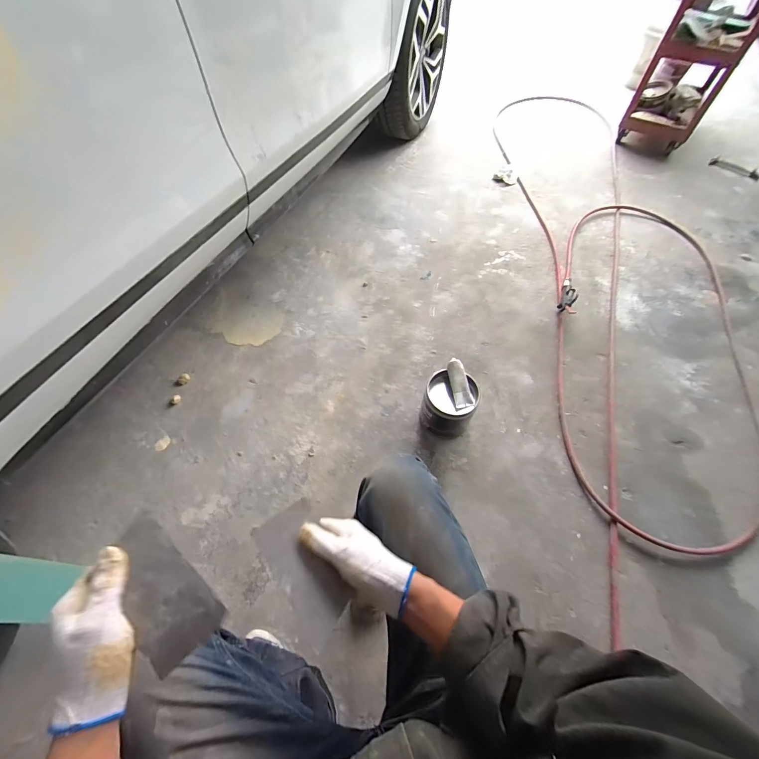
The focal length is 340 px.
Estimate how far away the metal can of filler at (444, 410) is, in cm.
99.8
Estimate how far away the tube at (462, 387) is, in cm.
94.1
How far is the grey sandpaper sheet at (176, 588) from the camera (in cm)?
34.8
